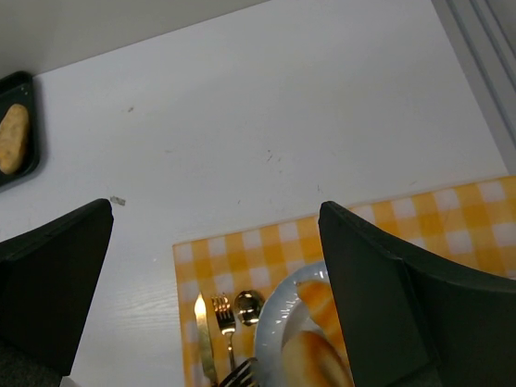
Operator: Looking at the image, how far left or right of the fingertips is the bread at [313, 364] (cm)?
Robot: I need to move sideways to line up with the bread at [313, 364], and the move is 9.6 cm to the right.
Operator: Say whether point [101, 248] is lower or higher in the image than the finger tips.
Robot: Point [101, 248] is lower in the image.
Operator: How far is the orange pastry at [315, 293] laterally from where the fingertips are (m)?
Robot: The lateral move that lines the hand up with the orange pastry at [315, 293] is 0.106 m to the right.
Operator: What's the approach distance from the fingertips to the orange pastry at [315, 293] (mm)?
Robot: The forward offset of the orange pastry at [315, 293] from the gripper's fingertips along the approach axis is 71 mm.
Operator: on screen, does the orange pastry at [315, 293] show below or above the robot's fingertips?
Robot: In the picture, the orange pastry at [315, 293] is below the robot's fingertips.
